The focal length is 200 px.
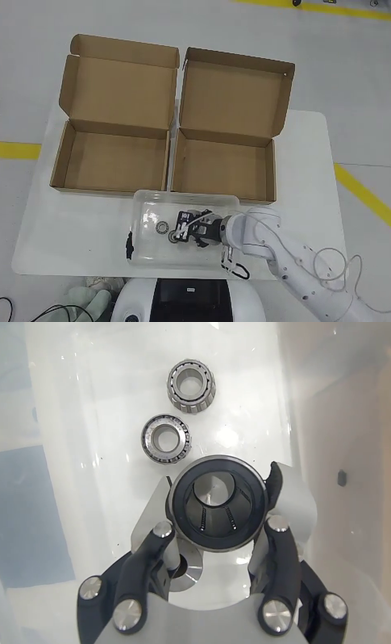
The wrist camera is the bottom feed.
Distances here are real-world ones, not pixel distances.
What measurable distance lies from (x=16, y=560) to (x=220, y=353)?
27.1 centimetres

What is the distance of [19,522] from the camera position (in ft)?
0.628

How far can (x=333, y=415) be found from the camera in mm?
109

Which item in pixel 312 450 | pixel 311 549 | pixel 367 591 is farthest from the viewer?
pixel 311 549

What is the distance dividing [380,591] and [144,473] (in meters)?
0.176

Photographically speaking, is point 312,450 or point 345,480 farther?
point 312,450

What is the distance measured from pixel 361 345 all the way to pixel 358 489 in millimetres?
70

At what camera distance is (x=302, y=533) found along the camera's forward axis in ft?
0.290

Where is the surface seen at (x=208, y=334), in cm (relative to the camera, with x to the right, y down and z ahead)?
(1.0, -12.0, 15.4)

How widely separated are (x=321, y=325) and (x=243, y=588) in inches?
8.14

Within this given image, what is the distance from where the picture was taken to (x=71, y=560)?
19.0cm

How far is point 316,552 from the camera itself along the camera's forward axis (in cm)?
15.3

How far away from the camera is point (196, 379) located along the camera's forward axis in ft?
0.492

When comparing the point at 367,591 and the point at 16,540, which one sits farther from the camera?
the point at 16,540

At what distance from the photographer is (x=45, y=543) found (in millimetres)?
191

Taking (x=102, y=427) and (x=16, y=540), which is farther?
(x=16, y=540)

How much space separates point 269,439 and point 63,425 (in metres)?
0.176

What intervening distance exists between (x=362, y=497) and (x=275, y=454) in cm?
7.6

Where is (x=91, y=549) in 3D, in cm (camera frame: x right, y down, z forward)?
(-9.5, 6.1, 18.6)

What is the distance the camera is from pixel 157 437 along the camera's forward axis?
0.162m

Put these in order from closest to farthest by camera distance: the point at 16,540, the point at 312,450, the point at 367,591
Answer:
the point at 367,591, the point at 312,450, the point at 16,540

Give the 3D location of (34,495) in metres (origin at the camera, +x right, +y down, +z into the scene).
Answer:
(-0.148, 0.012, 0.186)

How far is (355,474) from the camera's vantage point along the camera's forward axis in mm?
97
